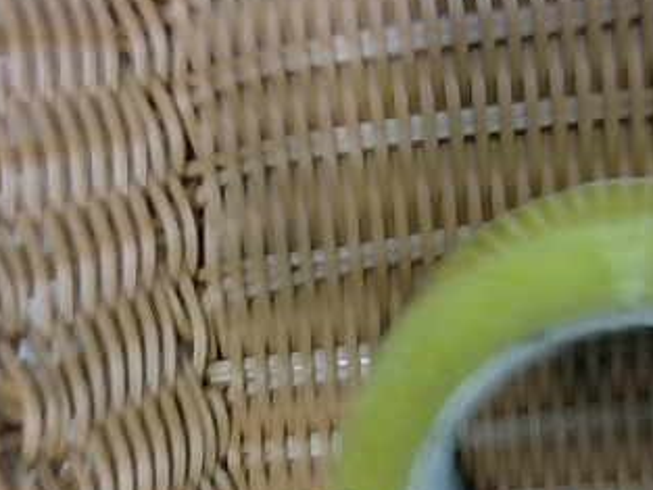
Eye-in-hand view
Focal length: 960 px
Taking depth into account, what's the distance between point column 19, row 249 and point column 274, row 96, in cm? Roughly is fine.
7
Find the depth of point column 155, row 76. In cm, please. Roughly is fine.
23
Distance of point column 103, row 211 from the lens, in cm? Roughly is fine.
21
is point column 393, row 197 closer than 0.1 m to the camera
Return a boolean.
False
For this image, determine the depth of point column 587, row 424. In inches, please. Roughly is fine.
9
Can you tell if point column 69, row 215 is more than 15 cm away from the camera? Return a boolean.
True
